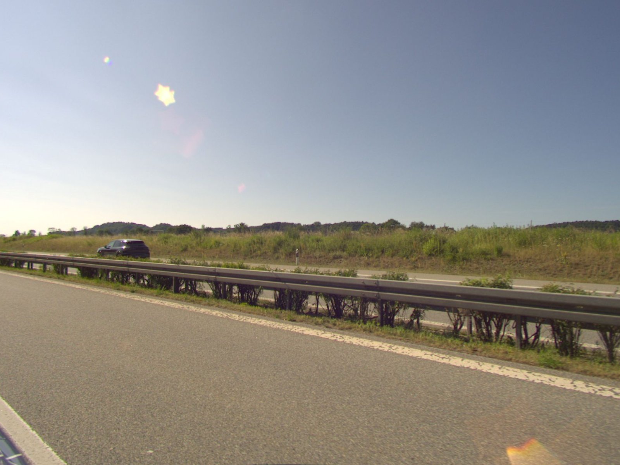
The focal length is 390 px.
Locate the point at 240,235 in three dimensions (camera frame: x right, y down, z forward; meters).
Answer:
(-7.33, 0.28, 40.47)

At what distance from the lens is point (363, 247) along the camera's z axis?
86.3 ft

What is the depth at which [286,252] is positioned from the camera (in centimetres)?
3011

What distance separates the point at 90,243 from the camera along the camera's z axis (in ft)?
174

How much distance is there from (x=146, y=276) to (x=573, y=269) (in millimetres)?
19101

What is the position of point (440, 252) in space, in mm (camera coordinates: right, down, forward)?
(7903, 1173, 23998)

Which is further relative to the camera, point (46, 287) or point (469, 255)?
point (469, 255)

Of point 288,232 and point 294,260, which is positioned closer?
point 294,260

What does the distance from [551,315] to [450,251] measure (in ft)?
63.8

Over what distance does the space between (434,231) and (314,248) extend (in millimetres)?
8546

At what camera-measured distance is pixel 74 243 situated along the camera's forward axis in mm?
57255

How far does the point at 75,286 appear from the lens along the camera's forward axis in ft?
36.9

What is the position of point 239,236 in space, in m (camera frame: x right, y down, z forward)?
(-7.09, 0.36, 38.55)

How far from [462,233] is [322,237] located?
439 inches

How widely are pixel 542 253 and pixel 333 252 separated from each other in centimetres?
1263

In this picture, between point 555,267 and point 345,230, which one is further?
point 345,230

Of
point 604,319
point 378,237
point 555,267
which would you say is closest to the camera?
point 604,319

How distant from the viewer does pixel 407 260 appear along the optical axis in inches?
955

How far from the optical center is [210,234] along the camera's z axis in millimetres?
42571

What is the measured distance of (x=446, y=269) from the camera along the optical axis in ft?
72.7

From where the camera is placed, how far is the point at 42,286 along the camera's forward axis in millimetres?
11266

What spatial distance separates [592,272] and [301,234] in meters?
21.4

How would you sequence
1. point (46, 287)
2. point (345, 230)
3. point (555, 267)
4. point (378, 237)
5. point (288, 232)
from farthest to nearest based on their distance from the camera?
1. point (288, 232)
2. point (345, 230)
3. point (378, 237)
4. point (555, 267)
5. point (46, 287)
